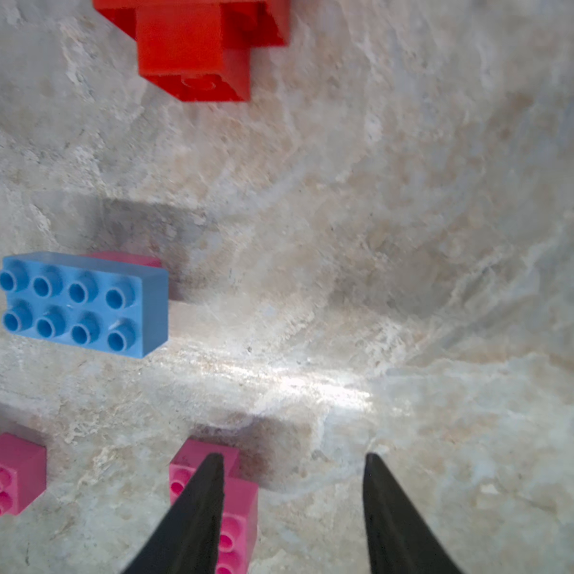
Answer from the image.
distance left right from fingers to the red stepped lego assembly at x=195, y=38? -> 1.4 inches to the left.
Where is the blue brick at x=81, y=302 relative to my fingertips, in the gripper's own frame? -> 3.4 inches to the left / 1.1 inches up / 1.8 inches forward.
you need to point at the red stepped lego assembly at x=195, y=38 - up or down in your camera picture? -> Up.
